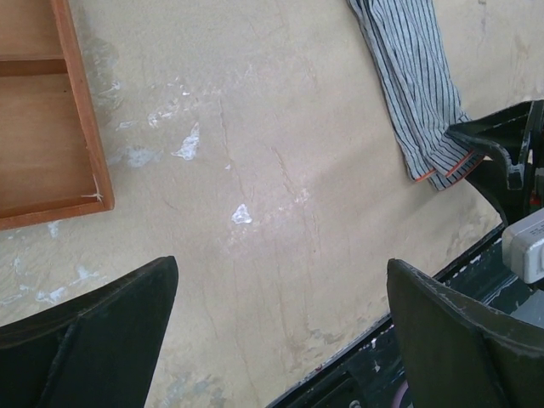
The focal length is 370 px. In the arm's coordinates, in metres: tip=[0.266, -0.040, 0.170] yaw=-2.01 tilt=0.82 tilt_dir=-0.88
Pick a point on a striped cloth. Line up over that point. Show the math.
Striped cloth: pixel (398, 21)
Going straight down, the gripper lands at: (204, 213)
Gap right in the picture ~ 0.171 m
Gap up in the picture ~ 0.168 m
Picture right, in the arm's axes = (cos(yaw), sin(yaw)) = (cos(-2.01), sin(-2.01)) = (-0.425, -0.905)
Picture up, in the arm's axes = (-sin(yaw), cos(yaw)) = (0.905, -0.425)
Move = gap right * picture right + gap up * picture up = 0.171 * (-0.425, -0.905) + 0.168 * (0.905, -0.425) = (0.079, -0.226) m
Goal = tip + move = (0.266, -0.040) + (0.079, -0.226) = (0.345, -0.266) m
Distance to move = sqrt(0.079**2 + (-0.226)**2) = 0.239 m
Lined up before the move (within 0.02 m)? 0.239 >= 0.02, so no
